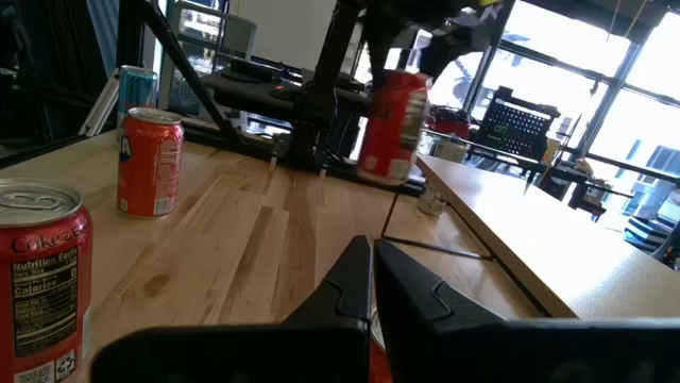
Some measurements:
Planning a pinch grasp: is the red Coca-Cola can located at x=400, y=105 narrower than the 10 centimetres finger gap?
yes
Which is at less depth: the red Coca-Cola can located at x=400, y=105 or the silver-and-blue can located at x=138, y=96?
The red Coca-Cola can is closer to the camera.
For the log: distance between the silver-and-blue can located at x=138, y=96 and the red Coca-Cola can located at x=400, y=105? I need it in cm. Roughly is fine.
About 46 centimetres apart.
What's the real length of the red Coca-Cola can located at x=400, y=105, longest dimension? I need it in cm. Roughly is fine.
Around 12 centimetres long.
